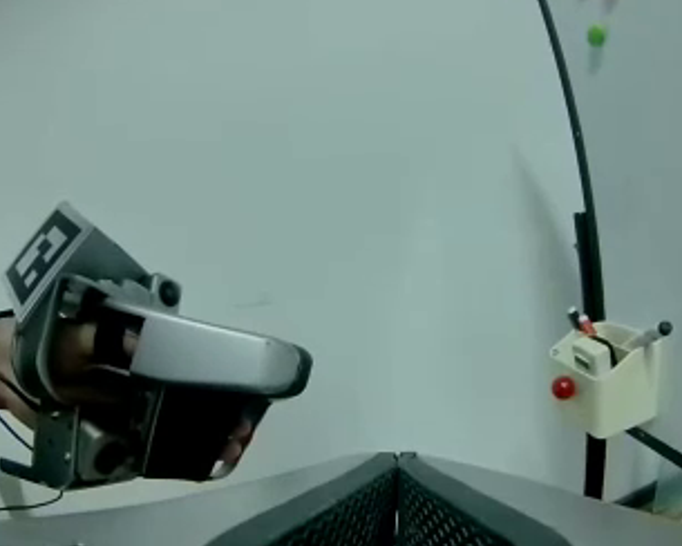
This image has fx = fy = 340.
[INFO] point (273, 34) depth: 0.87 metres
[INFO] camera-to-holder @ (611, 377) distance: 0.29 metres
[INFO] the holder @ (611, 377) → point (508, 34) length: 1.01 metres
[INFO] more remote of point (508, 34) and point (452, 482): point (508, 34)
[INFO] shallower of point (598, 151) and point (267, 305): point (598, 151)
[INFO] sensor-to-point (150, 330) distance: 0.14 metres
